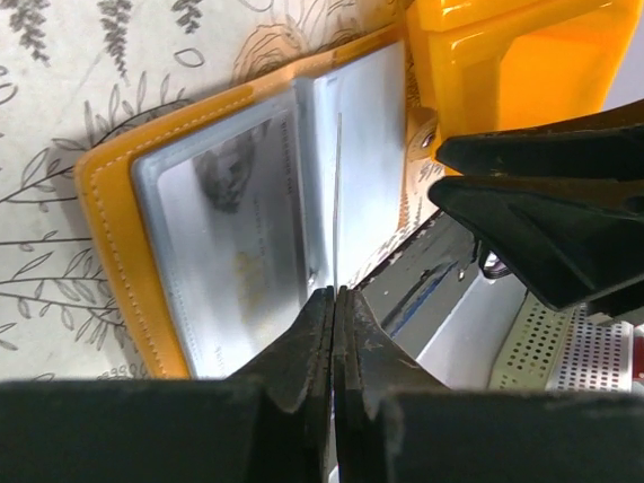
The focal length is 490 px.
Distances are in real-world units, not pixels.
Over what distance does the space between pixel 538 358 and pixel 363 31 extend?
0.711 m

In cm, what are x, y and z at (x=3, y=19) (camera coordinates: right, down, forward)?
(-5.9, -4.1, 9.2)

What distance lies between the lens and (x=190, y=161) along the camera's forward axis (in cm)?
12.4

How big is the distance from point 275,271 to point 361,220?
58mm

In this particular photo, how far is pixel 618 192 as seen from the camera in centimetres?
16.4

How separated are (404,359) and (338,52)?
0.398ft

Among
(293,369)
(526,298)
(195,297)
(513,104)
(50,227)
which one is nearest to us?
(293,369)

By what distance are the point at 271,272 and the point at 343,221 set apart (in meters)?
0.046

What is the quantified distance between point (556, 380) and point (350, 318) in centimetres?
72.5

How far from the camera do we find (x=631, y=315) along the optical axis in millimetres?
192

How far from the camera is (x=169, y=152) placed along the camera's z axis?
0.387ft

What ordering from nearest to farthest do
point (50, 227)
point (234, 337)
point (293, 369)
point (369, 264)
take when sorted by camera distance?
point (293, 369) < point (50, 227) < point (234, 337) < point (369, 264)

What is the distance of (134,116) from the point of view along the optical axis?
12.0 centimetres

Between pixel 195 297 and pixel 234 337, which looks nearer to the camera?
pixel 195 297

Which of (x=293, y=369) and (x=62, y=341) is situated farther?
(x=62, y=341)

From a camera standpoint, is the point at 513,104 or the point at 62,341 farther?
the point at 513,104

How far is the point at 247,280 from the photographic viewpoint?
15.9 cm

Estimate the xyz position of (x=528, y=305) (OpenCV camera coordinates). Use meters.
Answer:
(0.372, 0.115, 0.855)

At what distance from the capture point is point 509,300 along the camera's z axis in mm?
710

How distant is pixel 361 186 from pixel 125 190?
0.111 metres

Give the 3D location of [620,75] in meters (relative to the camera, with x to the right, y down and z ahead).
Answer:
(0.411, -0.229, 0.641)

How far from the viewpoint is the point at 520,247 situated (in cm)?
20.5

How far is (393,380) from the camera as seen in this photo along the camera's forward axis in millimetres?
79
